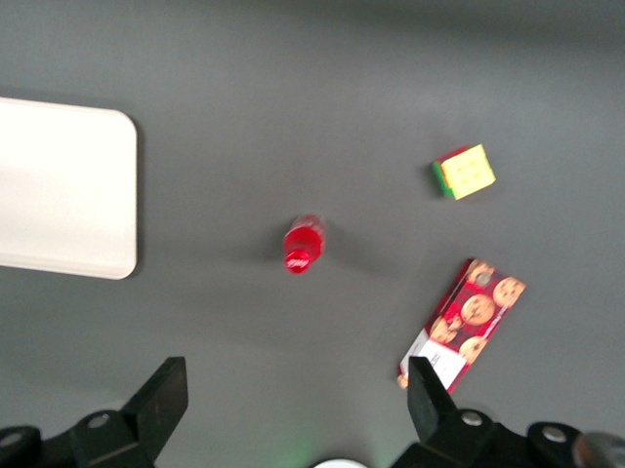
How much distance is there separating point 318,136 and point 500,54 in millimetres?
285

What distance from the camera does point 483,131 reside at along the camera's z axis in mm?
558

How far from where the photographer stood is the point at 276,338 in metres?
0.644

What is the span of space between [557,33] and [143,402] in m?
0.661

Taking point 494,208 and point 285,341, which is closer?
point 494,208

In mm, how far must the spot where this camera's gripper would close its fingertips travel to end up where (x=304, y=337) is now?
502

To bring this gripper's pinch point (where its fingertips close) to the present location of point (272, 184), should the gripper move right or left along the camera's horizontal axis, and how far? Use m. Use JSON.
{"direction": "left", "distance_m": 0.059}

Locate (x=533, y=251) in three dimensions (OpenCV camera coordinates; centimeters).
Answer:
(34.5, 2.7, 59.6)

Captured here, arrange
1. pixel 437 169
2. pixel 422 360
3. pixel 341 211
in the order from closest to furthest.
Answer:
pixel 422 360
pixel 437 169
pixel 341 211

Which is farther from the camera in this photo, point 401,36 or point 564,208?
point 564,208

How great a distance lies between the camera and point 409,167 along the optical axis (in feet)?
1.883

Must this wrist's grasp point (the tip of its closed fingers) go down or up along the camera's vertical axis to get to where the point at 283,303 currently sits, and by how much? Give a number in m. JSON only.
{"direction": "down", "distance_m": 0.063}

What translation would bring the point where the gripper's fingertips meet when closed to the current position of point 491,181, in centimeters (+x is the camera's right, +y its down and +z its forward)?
(25.2, -12.6, 36.5)

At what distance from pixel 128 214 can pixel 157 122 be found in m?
0.154

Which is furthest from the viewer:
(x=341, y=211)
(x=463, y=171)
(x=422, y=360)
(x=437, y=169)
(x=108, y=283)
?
(x=108, y=283)

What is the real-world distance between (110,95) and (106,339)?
1.348 ft

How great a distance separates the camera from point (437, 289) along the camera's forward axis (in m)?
0.615

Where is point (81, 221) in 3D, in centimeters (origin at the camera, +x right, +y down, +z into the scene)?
(-38.3, -2.0, 60.6)

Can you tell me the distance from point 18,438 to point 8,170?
2.181 feet

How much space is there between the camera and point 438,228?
593mm

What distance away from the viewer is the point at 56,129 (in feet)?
1.884

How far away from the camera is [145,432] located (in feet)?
0.361

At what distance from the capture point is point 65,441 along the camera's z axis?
96 millimetres

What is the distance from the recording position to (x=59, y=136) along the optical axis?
0.576 metres

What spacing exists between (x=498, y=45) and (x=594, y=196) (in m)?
0.274

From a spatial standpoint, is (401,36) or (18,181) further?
(18,181)

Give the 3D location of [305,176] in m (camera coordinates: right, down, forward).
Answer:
(-0.019, -0.089, 0.582)
